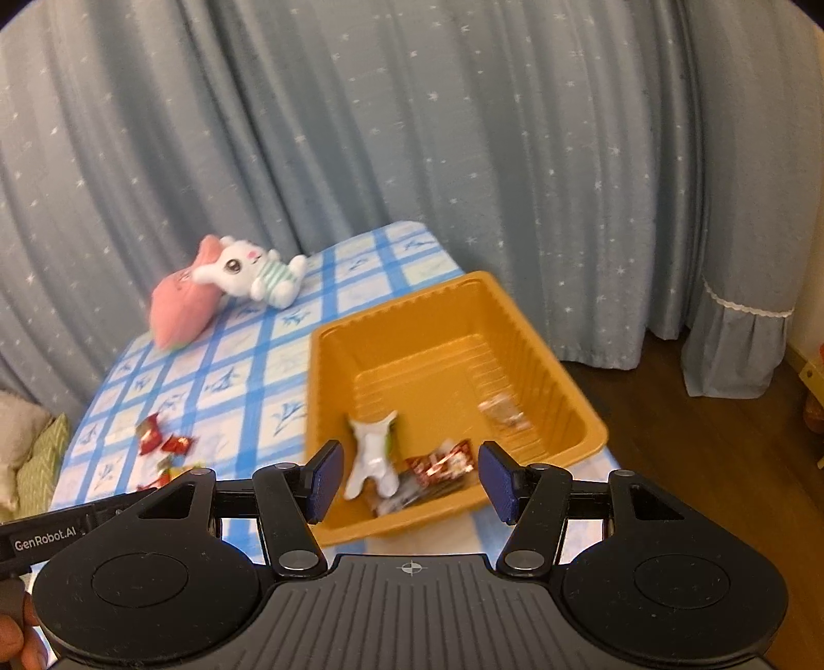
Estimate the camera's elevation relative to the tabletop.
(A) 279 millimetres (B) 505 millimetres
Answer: (A)
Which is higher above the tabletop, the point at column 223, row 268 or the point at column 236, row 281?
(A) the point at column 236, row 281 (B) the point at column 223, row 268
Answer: (B)
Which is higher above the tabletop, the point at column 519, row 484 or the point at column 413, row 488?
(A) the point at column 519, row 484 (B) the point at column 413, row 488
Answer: (A)
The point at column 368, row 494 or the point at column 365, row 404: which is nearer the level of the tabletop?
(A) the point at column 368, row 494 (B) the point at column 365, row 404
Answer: (B)
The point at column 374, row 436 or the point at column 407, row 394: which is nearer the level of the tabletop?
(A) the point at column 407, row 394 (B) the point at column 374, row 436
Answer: (A)
